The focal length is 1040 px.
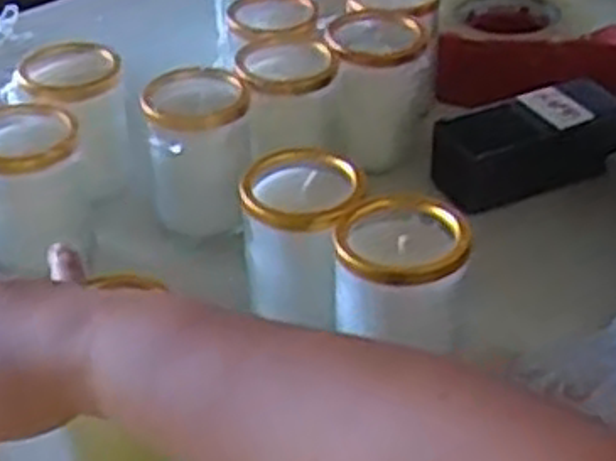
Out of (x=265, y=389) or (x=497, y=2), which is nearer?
(x=265, y=389)

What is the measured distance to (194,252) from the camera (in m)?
0.687

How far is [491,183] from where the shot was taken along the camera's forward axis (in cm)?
70.0

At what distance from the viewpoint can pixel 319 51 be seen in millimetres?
698

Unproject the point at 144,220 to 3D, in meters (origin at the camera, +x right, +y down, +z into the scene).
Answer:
(-0.110, -0.007, 0.695)

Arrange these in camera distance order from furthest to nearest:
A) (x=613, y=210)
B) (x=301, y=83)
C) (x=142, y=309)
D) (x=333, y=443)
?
(x=613, y=210) → (x=301, y=83) → (x=142, y=309) → (x=333, y=443)

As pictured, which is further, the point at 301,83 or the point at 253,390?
the point at 301,83

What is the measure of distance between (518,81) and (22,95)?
0.352 meters

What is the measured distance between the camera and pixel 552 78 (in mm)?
746

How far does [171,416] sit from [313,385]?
0.186 feet

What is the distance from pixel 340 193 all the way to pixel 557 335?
0.148 meters

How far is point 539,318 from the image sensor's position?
0.634m

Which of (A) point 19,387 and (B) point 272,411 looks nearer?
(B) point 272,411

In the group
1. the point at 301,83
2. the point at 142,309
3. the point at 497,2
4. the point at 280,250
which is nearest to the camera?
the point at 142,309

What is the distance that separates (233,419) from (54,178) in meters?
0.306

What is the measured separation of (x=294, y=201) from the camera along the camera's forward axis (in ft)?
1.911

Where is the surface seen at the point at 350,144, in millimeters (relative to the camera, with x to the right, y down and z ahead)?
(29, -60, 718)

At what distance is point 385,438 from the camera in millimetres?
317

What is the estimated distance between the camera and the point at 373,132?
0.721m

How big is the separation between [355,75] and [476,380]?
398 millimetres

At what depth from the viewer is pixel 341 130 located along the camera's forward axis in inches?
27.75

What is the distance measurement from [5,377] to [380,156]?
1.319 feet

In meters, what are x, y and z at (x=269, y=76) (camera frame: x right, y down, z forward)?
(-0.026, -0.101, 0.681)
